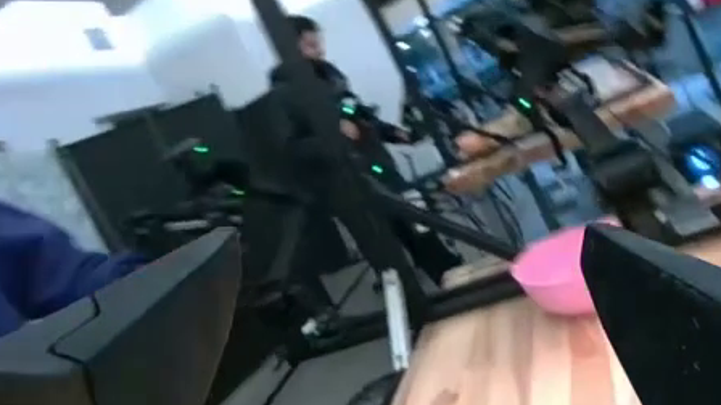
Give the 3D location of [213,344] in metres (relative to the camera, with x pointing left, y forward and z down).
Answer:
(0.026, 0.095, 0.025)

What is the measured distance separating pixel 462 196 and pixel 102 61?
334.1 centimetres

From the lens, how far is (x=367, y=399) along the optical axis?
4.480 feet

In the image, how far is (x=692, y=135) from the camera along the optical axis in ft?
6.902

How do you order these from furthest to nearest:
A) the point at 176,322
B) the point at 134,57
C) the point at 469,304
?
the point at 134,57, the point at 469,304, the point at 176,322

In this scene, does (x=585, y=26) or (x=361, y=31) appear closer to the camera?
(x=585, y=26)

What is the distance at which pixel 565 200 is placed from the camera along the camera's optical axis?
2.984 meters

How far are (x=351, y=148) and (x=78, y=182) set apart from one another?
242.6cm

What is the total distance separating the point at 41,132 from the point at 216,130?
1.137 meters

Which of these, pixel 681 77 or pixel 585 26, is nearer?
pixel 585 26

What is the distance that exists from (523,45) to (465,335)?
0.420 m

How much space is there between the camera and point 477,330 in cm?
76.4

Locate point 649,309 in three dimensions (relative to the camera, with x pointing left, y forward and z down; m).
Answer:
(-0.052, 0.094, 0.019)

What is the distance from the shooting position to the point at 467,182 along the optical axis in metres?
1.830

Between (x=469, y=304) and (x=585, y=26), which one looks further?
(x=469, y=304)

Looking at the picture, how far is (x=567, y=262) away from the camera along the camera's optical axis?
0.728 metres

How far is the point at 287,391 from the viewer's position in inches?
117.18

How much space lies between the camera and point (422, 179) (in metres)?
2.050

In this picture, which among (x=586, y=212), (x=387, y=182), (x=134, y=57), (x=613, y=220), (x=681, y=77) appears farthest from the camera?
(x=134, y=57)

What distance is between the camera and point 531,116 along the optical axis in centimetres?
194.4

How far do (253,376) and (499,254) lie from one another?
2.949 m

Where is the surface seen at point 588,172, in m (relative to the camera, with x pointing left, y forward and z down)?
(-0.310, 0.702, -0.041)

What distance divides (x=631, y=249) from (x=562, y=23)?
54.4 centimetres
